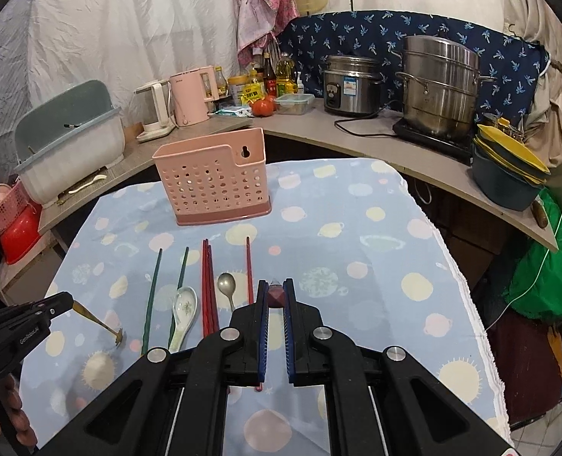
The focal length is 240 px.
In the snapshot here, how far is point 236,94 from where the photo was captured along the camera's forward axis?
0.981m

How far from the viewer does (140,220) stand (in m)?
0.445

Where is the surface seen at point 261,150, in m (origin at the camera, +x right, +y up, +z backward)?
(-0.034, 0.138, -0.406)

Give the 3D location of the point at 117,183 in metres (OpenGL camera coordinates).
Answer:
(-0.452, 0.125, -0.536)

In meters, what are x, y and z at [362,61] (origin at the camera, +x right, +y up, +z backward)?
(0.310, 0.630, -0.697)

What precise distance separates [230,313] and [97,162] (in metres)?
0.649

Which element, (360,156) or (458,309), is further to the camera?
(360,156)

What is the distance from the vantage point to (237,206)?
415 mm

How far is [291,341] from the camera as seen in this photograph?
0.238 feet

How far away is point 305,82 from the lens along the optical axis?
1.242 metres

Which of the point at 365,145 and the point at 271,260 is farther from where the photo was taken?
the point at 365,145

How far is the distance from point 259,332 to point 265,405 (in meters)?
0.186

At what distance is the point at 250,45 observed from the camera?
1011 mm

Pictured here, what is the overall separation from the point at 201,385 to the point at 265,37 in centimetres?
146.0

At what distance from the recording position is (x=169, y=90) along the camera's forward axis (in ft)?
2.387

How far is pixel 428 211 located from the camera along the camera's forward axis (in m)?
0.609

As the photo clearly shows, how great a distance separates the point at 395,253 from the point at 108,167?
81.4 cm

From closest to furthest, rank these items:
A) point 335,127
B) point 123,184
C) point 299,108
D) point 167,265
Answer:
point 167,265 → point 123,184 → point 335,127 → point 299,108

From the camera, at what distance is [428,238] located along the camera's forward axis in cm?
33.4

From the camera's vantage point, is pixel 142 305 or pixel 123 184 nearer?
pixel 142 305

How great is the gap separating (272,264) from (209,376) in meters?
0.291

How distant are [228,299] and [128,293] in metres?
0.171

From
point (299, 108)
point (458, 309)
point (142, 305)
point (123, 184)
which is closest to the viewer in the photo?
point (458, 309)
